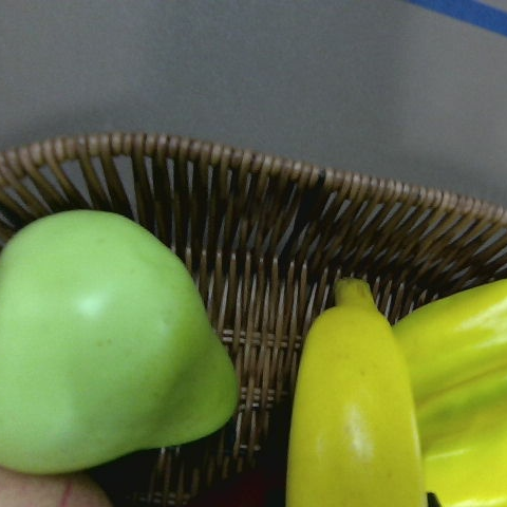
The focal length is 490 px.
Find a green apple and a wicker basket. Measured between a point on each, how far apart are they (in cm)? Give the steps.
Green apple: pixel (101, 363), depth ≈ 12.9 cm
Wicker basket: pixel (265, 227), depth ≈ 19.3 cm
Gap across the image ≈ 5.4 cm
Depth gap = 19.3 - 12.9 = 6.4 cm
Straight-line distance = √(gap across the image² + depth gap²) = √(5.4² + 6.4²) = 8.4 cm
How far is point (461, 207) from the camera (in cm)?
18.1
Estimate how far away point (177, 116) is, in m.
0.19
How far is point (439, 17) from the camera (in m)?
0.21
